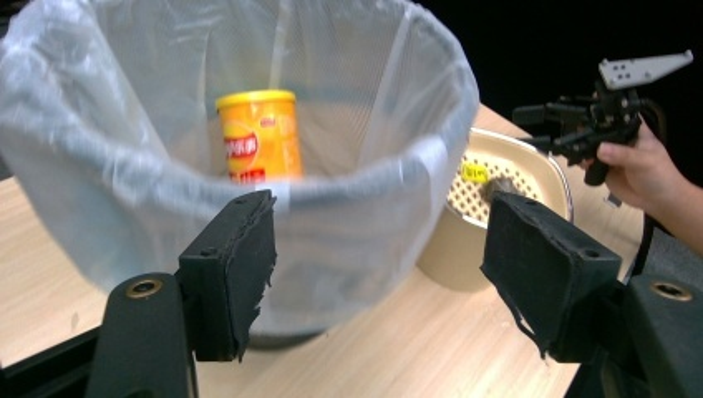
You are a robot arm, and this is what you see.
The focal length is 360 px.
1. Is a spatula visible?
no
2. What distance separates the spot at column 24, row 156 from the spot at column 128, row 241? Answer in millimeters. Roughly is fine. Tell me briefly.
~54 millimeters
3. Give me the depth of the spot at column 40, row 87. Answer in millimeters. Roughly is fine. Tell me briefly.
It's roughly 154 millimeters from the lens.
